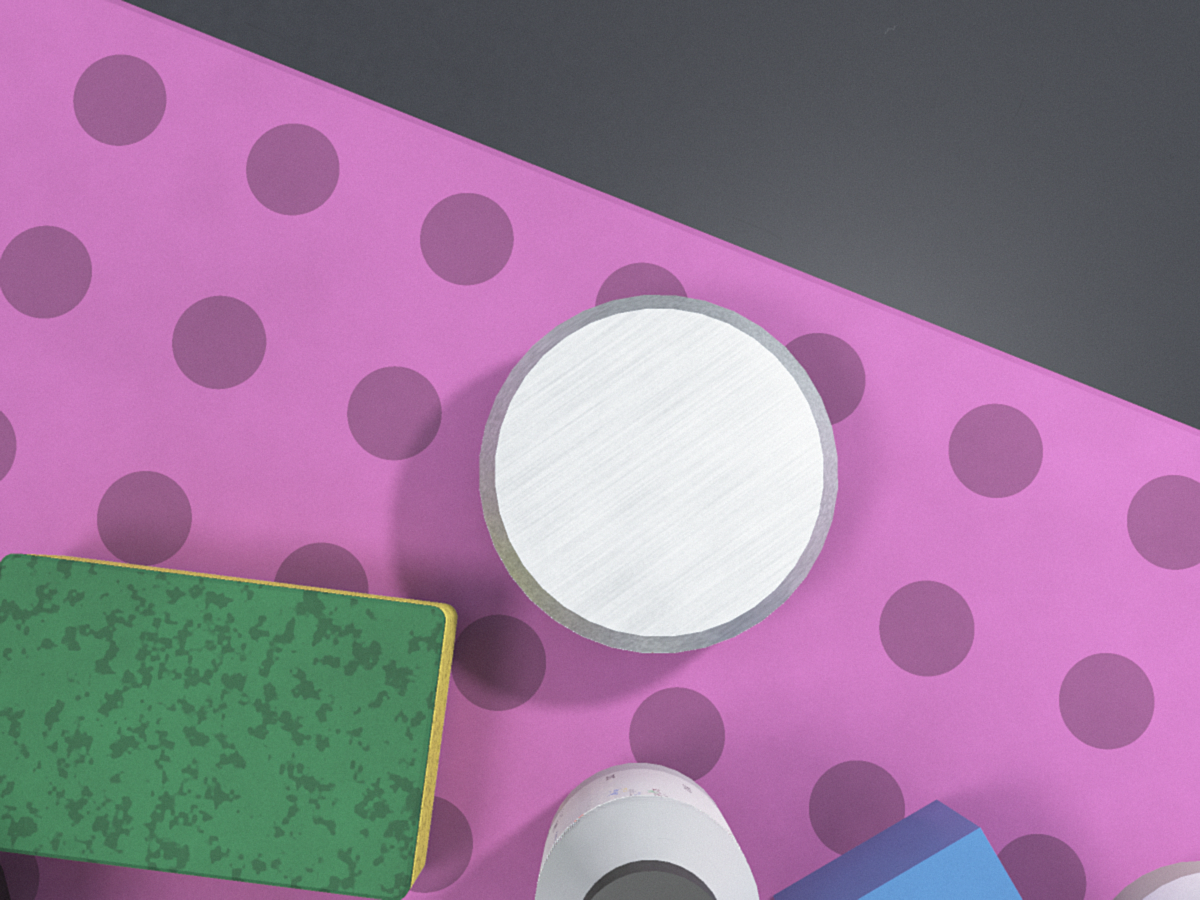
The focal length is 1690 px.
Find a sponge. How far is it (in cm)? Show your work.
Position in the image: (219, 724)
Edge pixels: (192, 875), (230, 577)
Apparent size = sqrt((230 - 192)^2 + (875 - 577)^2) = 300 px
Actual size ≈ 6.8 cm
Distance from the camera = focal length * actual size / apparent size = 1690 * 6.8 / 300 = 38.3 cm
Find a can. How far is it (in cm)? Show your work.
Position in the image: (658, 474)
Edge pixels: (479, 474), (837, 474)
Apparent size = 837 - 479 = 358 px
Actual size ≈ 8.4 cm
Distance from the camera = focal length * actual size / apparent size = 1690 * 8.4 / 358 = 39.7 cm
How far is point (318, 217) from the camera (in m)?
0.437
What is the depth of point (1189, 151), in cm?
124.3
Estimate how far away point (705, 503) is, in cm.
39.6
